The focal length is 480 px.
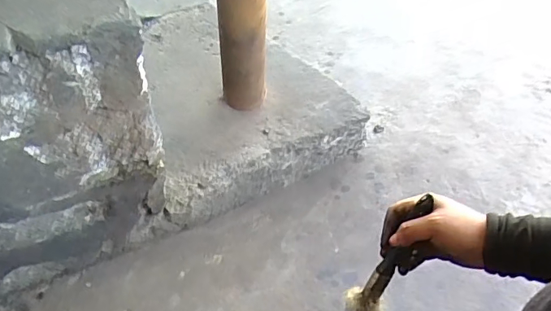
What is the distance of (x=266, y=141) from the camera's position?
59.70 inches

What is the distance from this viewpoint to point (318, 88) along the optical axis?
1671 mm

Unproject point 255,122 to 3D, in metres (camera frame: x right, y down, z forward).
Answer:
(-0.064, -0.106, 1.551)

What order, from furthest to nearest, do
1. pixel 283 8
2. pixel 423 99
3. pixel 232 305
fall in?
pixel 283 8, pixel 423 99, pixel 232 305

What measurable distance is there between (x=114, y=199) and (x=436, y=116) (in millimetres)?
1197

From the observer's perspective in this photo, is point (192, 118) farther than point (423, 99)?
No

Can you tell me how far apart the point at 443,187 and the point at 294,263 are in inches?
23.16

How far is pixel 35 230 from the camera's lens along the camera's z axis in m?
1.190

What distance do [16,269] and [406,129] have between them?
1.350 metres

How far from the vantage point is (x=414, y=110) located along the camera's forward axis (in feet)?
5.984

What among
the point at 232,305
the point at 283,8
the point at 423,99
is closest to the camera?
the point at 232,305

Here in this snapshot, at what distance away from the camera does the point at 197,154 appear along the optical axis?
146.4 centimetres

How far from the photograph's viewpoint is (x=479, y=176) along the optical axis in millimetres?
1676

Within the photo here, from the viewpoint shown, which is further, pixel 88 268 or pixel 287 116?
pixel 287 116

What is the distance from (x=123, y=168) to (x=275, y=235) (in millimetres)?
530

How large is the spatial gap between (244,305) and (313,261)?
244 millimetres

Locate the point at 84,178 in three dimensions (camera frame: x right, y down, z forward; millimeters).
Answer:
(-452, 55, 1121)

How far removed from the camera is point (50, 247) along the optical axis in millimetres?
1275

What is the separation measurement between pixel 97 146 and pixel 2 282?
530 mm

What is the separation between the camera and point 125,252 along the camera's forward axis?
4.588 feet

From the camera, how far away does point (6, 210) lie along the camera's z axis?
109.2 centimetres

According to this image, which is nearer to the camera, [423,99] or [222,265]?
[222,265]

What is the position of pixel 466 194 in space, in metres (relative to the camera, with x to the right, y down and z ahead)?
(0.637, 0.130, 1.641)
